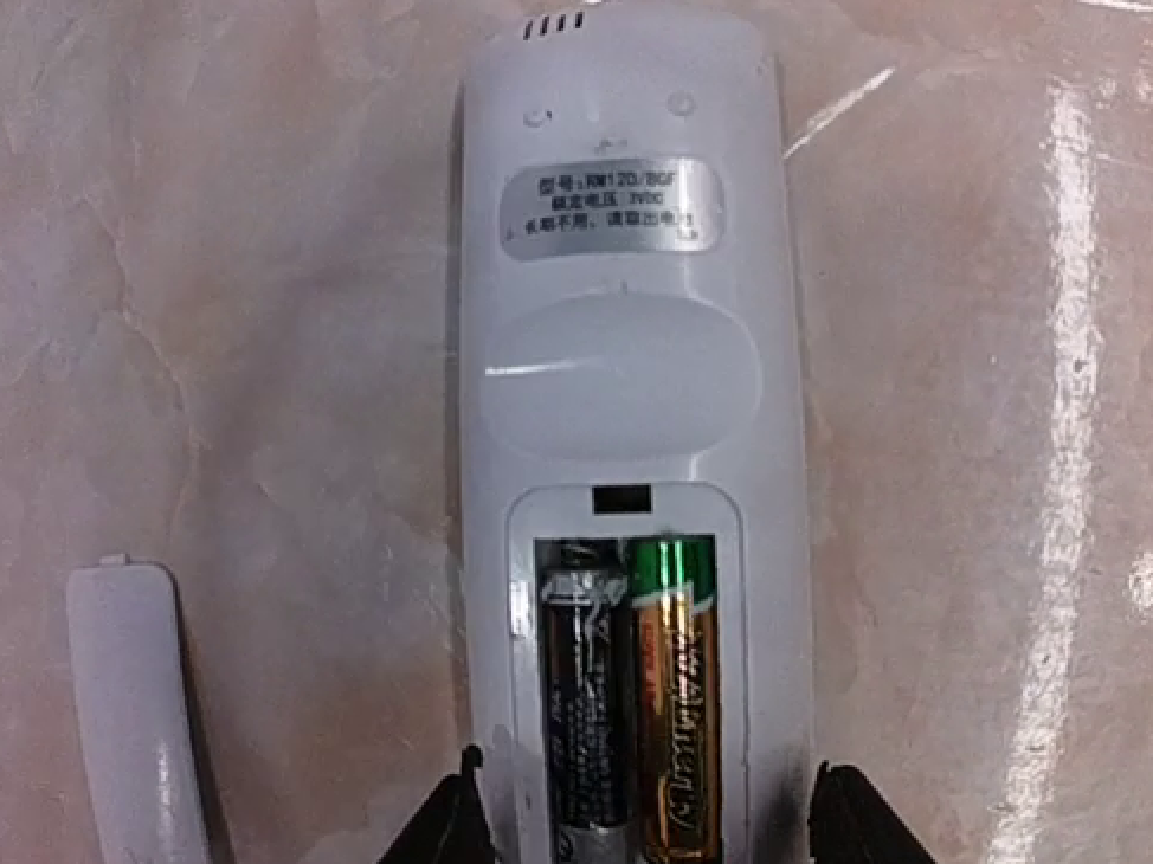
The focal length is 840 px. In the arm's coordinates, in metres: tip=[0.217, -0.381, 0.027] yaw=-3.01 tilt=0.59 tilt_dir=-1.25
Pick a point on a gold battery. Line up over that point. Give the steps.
Gold battery: at (671, 569)
Where the gripper would land: (649, 807)
Error right in the image ≈ 0.004 m
Error up in the image ≈ 0.030 m
Image right, in the arm's axes = (cos(yaw), sin(yaw)) = (cos(-3.01), sin(-3.01)) = (-0.991, -0.131)
Image up, in the arm's axes = (-sin(yaw), cos(yaw)) = (0.131, -0.991)
Move = error right * image right + error up * image up = 0.004 * (-0.991, -0.131) + 0.030 * (0.131, -0.991) = (0.000, -0.030) m
Target = tip + move = (0.217, -0.381) + (0.000, -0.030) = (0.217, -0.411) m
Length of the move = sqrt(0.000^2 + (-0.030)^2) = 0.030 m
Already lined up (within 0.02 m)? 0.030 >= 0.02, so no
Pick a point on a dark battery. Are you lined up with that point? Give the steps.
Dark battery: at (585, 616)
Where the gripper would land: (649, 807)
Error right in the image ≈ -0.007 m
Error up in the image ≈ 0.024 m
Image right, in the arm's axes = (cos(yaw), sin(yaw)) = (cos(-3.01), sin(-3.01)) = (-0.991, -0.131)
Image up, in the arm's axes = (-sin(yaw), cos(yaw)) = (0.131, -0.991)
Move = error right * image right + error up * image up = -0.007 * (-0.991, -0.131) + 0.024 * (0.131, -0.991) = (0.010, -0.023) m
Target = tip + move = (0.217, -0.381) + (0.010, -0.023) = (0.227, -0.404) m
Length of the move = sqrt(0.010^2 + (-0.023)^2) = 0.025 m
Lined up (within 0.02 m)? 0.025 >= 0.02, so no
